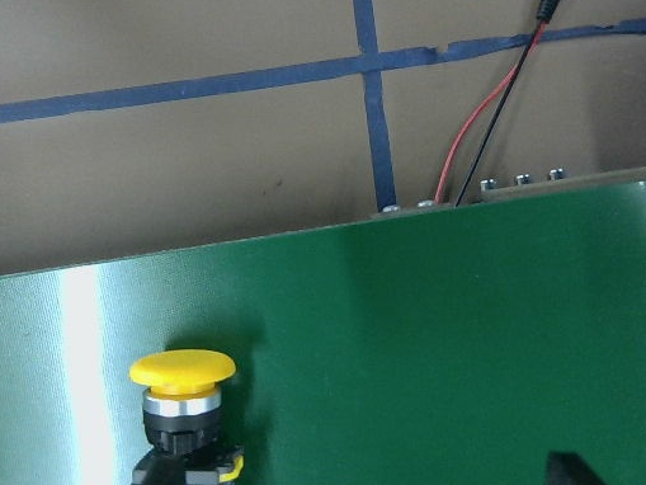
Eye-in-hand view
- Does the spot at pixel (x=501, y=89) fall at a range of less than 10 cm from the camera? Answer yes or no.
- no
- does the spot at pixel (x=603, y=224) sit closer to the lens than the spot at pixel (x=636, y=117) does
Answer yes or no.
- yes
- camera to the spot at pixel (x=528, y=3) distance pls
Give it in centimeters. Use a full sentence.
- By my estimate, the spot at pixel (x=528, y=3) is 30.9 cm from the camera.
